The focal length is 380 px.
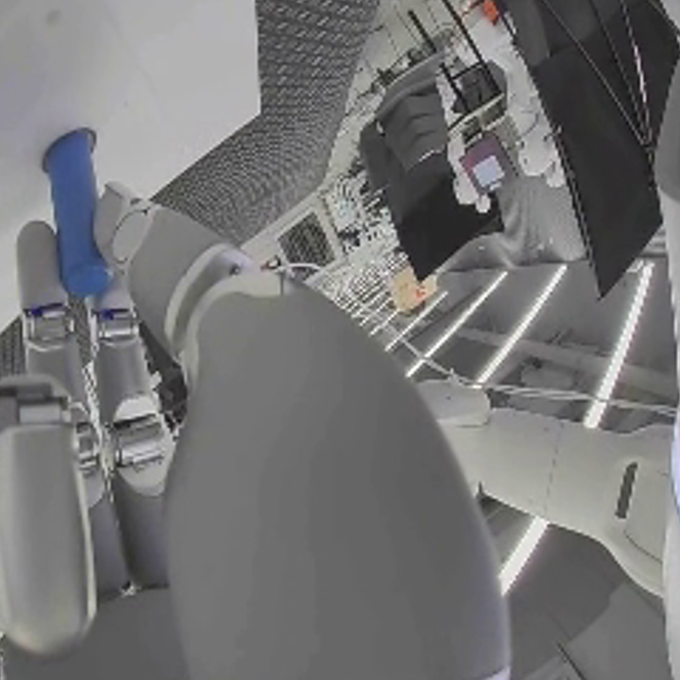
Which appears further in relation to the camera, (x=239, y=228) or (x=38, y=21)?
(x=239, y=228)

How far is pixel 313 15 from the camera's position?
16.6 cm

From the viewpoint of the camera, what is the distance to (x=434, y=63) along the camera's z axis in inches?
66.29

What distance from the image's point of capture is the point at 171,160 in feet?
0.60

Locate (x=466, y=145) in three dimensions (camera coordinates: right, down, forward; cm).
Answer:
(89.2, -100.6, 246.8)

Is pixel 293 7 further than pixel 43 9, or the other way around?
pixel 293 7

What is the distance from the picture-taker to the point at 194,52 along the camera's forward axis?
12.2 cm

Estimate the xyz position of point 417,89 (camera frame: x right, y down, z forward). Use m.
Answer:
(0.451, -0.992, 1.831)

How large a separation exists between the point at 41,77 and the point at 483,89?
2.52m

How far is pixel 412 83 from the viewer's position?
1.76 metres

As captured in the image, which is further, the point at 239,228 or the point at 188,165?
the point at 239,228

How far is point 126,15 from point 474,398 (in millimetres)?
465

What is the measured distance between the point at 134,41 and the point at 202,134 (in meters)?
0.09

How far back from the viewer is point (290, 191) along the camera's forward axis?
19.18 inches

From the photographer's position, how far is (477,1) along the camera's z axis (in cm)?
192.1

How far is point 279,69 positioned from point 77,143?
0.13 meters

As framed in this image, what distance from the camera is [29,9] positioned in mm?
55
